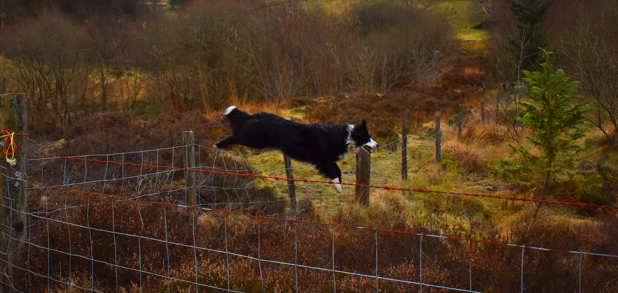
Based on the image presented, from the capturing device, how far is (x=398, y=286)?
2.79 metres

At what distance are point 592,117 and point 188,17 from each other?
1675cm

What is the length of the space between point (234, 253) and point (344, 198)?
279 cm

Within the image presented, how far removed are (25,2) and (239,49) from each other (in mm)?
14815

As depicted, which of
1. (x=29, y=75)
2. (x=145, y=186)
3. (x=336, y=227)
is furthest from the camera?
(x=29, y=75)

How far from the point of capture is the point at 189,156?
4.46 meters

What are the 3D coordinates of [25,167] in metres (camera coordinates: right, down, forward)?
(-2.36, 0.17, 3.21)

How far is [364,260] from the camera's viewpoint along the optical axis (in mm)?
3324

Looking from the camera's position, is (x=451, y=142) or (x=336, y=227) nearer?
(x=336, y=227)

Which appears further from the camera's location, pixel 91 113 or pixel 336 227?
pixel 91 113

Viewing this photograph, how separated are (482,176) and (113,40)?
1944 centimetres

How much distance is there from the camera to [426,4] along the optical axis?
36.8 meters

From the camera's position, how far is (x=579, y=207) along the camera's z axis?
5.28 m

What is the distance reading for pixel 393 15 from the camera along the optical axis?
89.6ft

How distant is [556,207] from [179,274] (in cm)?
507

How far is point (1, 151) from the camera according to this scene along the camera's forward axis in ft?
10.2

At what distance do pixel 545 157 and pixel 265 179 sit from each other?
4.36m

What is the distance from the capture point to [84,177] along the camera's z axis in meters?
5.50

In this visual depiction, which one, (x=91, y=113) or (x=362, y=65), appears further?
(x=362, y=65)

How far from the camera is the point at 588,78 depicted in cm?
815

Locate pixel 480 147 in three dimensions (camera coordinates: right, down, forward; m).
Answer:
(3.58, 0.01, 8.03)

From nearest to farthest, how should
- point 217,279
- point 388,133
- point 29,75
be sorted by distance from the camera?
point 217,279
point 388,133
point 29,75

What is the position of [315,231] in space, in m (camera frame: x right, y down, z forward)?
(0.06, 0.83, 3.78)
